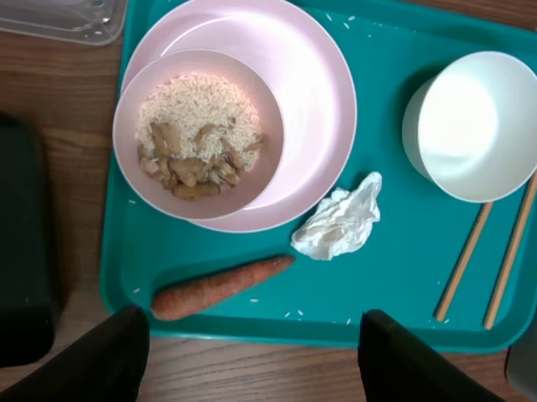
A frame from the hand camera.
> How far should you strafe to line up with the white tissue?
Right 6.8 cm
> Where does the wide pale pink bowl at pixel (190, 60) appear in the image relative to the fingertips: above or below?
Above
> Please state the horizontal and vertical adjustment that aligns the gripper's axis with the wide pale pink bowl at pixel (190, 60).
Left 4.6 cm; up 3.0 cm
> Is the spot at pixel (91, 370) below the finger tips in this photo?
Yes
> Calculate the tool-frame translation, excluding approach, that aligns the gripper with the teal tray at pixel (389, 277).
Right 12.7 cm; down 16.8 cm
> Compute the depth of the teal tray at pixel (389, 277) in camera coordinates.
Around 37.0 cm
